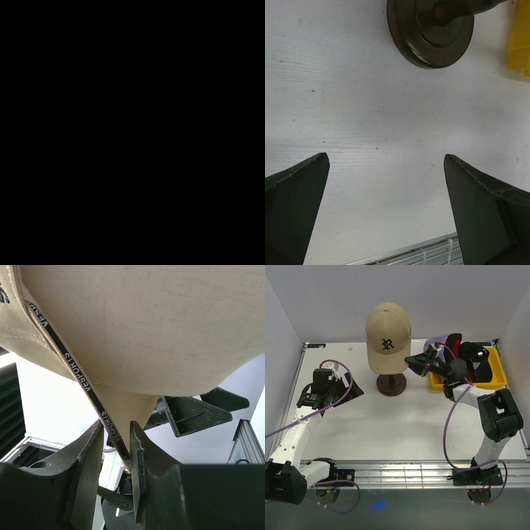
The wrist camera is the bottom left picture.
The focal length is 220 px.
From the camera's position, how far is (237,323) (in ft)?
0.40

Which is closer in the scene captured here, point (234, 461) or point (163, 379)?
point (163, 379)

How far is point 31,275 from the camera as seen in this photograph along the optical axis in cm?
10.5

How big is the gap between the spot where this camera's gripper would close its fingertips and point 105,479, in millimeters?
490

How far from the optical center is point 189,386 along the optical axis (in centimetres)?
15.6

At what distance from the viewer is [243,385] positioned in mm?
732

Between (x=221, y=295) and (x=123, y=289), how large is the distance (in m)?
0.05

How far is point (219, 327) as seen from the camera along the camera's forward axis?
125mm

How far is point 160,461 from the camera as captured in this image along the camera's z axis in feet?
0.26

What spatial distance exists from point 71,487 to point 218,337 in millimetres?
114

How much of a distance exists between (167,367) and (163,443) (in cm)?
80.3

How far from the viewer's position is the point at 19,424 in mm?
2651

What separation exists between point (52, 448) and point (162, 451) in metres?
1.03

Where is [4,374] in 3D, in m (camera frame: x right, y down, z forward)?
(-1.406, -0.251, 2.312)

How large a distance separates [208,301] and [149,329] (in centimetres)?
3.4

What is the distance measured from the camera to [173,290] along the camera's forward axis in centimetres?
11.1

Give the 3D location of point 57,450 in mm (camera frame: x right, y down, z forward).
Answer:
(-357, 251, 1014)

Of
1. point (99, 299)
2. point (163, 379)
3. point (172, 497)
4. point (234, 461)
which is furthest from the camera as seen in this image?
point (234, 461)

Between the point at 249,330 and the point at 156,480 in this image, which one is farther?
the point at 249,330

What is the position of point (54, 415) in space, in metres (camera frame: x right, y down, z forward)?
(-0.349, 0.080, 0.952)

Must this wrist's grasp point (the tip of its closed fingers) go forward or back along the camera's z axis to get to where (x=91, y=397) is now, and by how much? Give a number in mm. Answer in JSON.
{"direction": "back", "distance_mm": 30}

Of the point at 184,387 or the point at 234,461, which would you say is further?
the point at 234,461

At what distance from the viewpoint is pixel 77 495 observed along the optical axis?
70 millimetres

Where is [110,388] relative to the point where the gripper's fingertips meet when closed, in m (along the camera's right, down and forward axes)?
(-0.006, -0.026, 0.015)

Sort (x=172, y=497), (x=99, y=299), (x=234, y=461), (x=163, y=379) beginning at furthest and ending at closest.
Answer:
(x=234, y=461)
(x=163, y=379)
(x=99, y=299)
(x=172, y=497)

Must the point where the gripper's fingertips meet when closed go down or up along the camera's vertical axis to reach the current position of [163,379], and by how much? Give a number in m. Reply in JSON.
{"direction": "up", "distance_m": 0.031}
